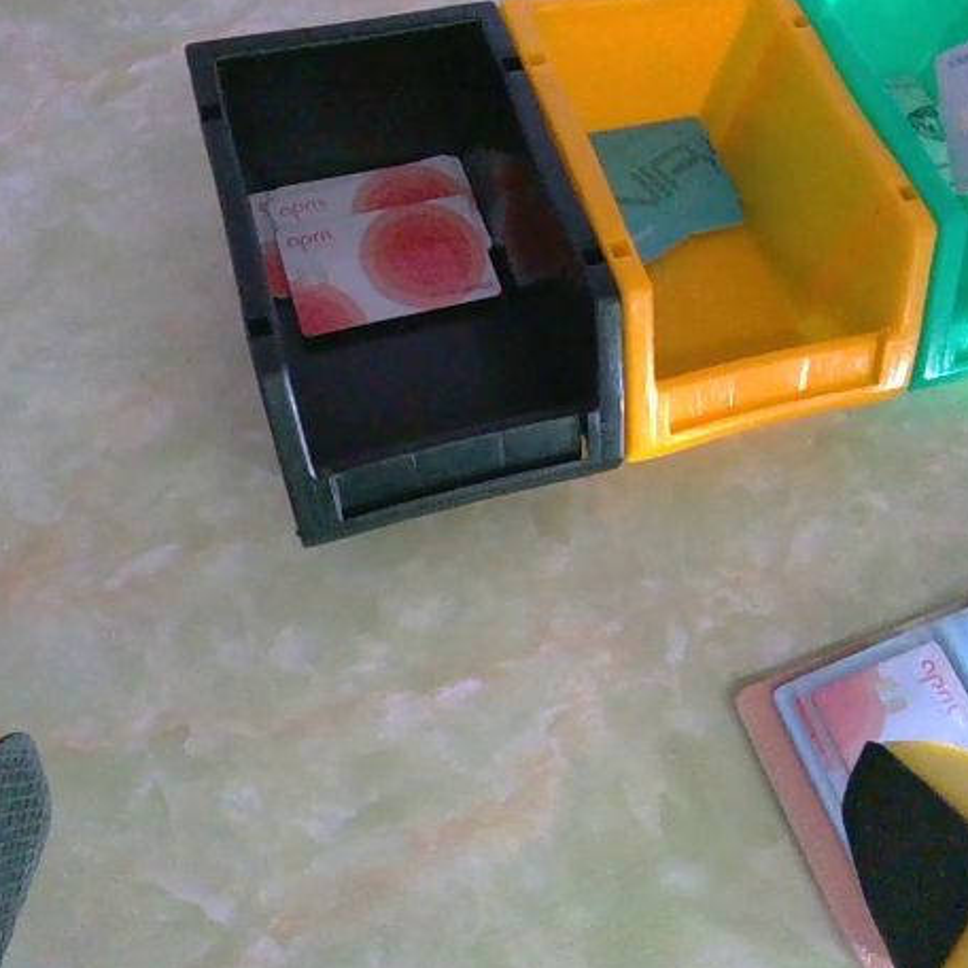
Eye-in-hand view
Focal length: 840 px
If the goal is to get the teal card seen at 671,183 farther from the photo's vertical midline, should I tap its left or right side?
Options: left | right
left
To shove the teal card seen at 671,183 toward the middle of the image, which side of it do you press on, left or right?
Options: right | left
right
